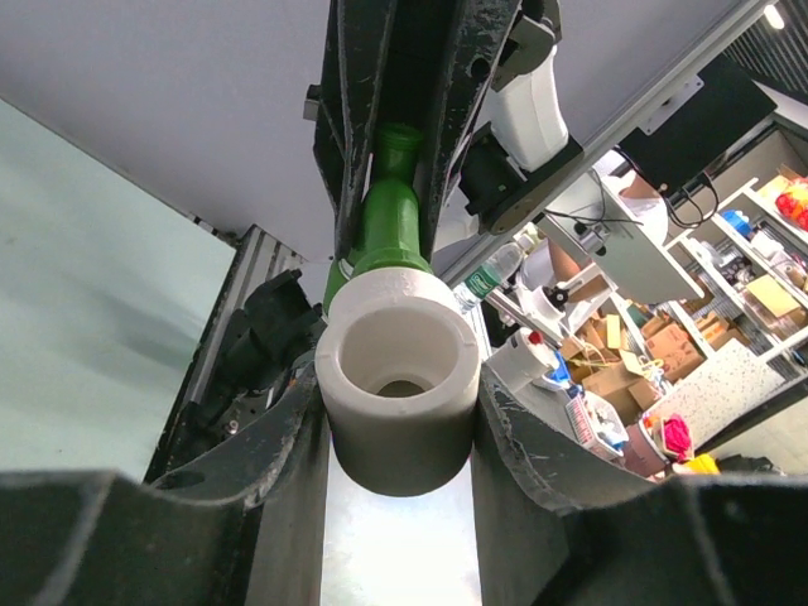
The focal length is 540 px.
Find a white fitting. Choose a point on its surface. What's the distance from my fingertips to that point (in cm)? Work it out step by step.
Where the fingertips would meet: at (406, 369), depth ≈ 14.9 cm
White fitting: at (398, 346), depth ≈ 12.0 cm
Ahead = object depth - fingertip depth = 12.0 - 14.9 = -2.9 cm
Right of the fingertips ≈ -0.1 cm
Down from the fingertips ≈ -0.8 cm
Distance = √(ahead² + right² + down²) = √((-2.9)² + (-0.1)² + (-0.8)²) = 3.0 cm
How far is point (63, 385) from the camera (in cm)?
48.0
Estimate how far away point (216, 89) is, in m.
0.741
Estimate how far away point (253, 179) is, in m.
0.821
